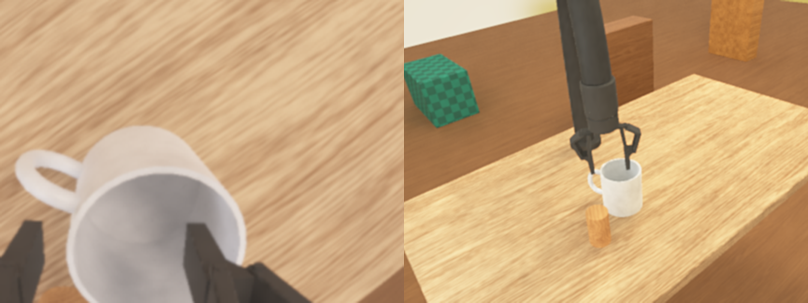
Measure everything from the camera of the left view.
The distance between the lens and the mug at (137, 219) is 27.5 centimeters.
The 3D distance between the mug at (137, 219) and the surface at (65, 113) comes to 8.8 centimeters.
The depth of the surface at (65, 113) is 24.9 centimeters.
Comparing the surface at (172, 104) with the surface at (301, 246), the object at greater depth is the surface at (301, 246).
